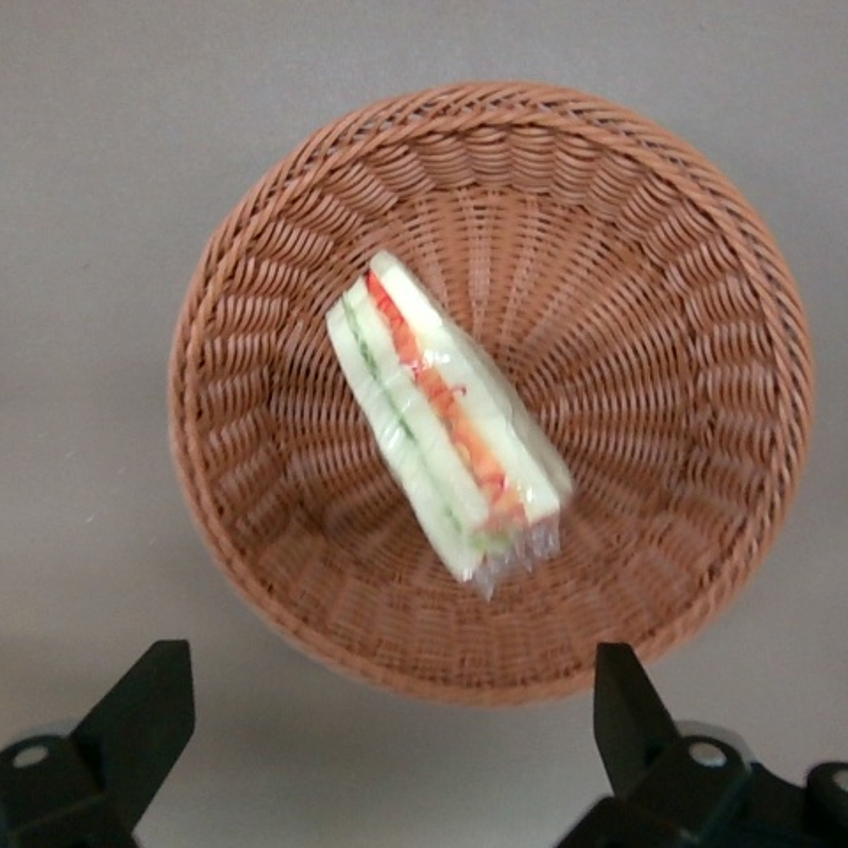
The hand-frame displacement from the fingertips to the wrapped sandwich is 11 mm to the right, 41 mm up and 106 mm forward.
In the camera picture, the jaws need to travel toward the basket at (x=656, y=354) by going up.
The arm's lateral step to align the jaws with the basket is 117 mm to the right.
